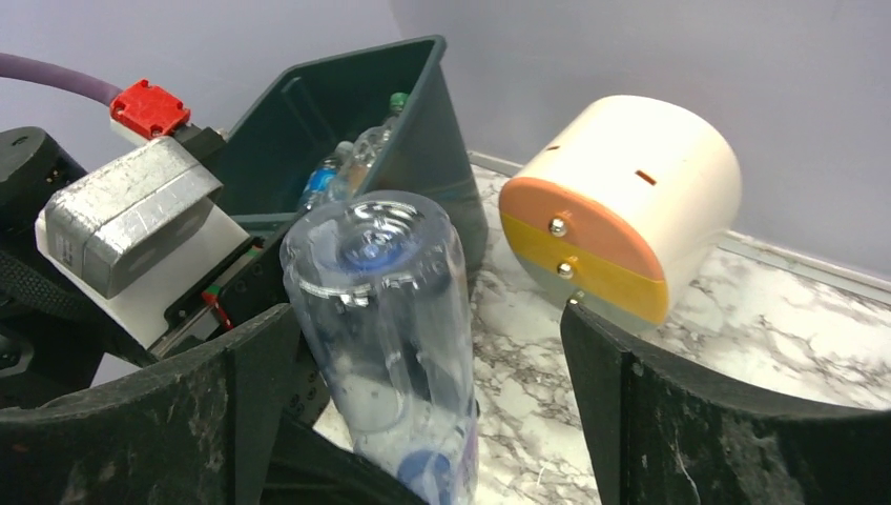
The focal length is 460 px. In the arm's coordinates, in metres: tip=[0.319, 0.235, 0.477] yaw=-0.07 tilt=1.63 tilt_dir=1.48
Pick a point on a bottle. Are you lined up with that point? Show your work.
Bottle: pixel (372, 257)
Where the gripper would land if lowered vertically: (427, 311)
Gap right in the image ≈ -0.007 m
Gap up in the image ≈ 0.004 m
Image right, in the arm's axes = (cos(yaw), sin(yaw)) = (cos(-0.07), sin(-0.07)) = (0.998, -0.070)
Image up, in the arm's axes = (-sin(yaw), cos(yaw)) = (0.070, 0.998)
Move = gap right × image right + gap up × image up = -0.007 × (0.998, -0.070) + 0.004 × (0.070, 0.998) = (-0.007, 0.004) m
Target = tip + move = (0.319, 0.235) + (-0.007, 0.004) = (0.312, 0.239) m
Length of the move = √((-0.007)² + 0.004²) = 0.008 m
Lined up (within 0.02 m)? 0.008 < 0.02, so yes
